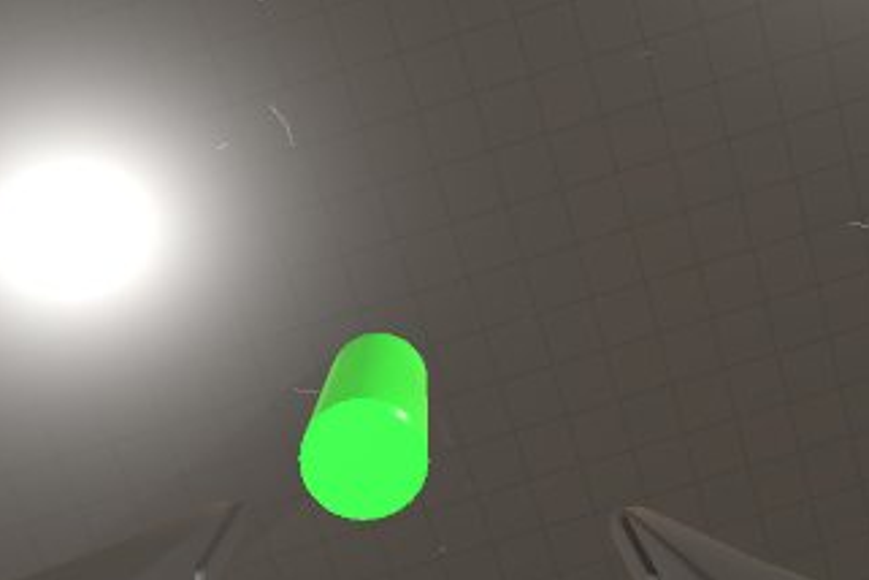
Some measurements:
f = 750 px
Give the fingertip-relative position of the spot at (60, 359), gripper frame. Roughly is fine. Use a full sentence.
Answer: In the end effector's own frame, reaching the spot at (60, 359) takes a move of 126 millimetres left, 12 millimetres up and 96 millimetres forward.
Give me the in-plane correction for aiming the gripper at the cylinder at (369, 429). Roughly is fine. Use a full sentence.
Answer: Lining the jaws up with the cylinder at (369, 429) requires a translation of 15 millimetres left and 10 millimetres up.
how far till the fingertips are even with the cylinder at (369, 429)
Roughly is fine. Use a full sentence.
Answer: In the pointing direction, the distance still to close between the jaws and the cylinder at (369, 429) is 29 millimetres.
